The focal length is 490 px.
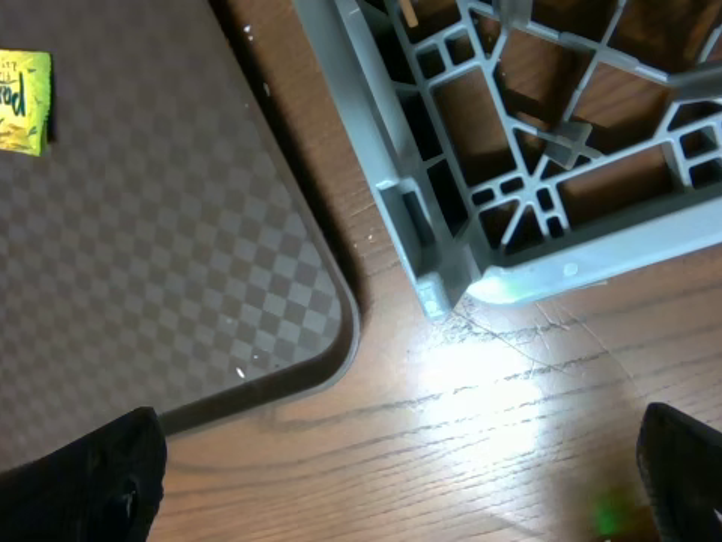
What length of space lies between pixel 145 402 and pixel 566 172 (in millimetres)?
296

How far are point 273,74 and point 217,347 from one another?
0.162m

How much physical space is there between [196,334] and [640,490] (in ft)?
0.890

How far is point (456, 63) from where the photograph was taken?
0.215 metres

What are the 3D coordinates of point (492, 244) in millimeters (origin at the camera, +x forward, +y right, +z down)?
(227, 62, -12)

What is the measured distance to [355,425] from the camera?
0.296m

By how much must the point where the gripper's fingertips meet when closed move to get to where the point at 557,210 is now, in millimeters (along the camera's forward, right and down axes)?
(117, 82, -62)

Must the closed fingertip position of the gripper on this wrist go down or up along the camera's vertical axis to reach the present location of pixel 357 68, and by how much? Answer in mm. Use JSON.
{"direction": "up", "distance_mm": 93}

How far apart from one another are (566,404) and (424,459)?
90 mm

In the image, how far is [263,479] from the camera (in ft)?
1.077

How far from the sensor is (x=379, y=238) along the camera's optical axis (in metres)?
0.257

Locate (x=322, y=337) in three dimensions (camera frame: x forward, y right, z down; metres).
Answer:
(0.283, -0.022, 0.038)

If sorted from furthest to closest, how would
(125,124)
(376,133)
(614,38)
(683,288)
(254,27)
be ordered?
(125,124), (254,27), (683,288), (614,38), (376,133)

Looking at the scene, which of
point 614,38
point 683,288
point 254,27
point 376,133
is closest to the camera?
point 376,133

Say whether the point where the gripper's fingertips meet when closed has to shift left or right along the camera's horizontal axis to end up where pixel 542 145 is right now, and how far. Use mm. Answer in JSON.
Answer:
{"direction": "right", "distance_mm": 75}

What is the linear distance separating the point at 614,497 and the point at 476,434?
8.4cm

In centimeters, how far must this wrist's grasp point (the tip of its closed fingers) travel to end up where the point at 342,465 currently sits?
23.1

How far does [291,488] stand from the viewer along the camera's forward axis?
1.063ft

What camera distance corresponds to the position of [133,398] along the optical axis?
1.102ft

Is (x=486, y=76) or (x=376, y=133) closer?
(x=376, y=133)

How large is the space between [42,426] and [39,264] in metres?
0.129

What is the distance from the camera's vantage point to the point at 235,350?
302 mm

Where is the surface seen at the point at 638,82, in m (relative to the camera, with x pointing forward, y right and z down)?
(0.201, 0.119, -0.081)

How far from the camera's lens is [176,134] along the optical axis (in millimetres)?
271

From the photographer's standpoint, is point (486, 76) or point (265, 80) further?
point (265, 80)

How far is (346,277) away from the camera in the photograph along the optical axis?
269mm

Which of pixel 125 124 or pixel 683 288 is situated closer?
pixel 683 288
